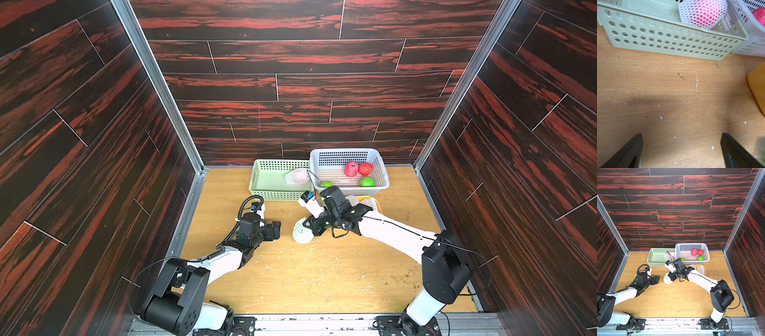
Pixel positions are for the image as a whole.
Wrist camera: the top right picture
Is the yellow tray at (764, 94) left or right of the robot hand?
right
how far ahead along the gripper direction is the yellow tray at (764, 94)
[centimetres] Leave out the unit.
12.9
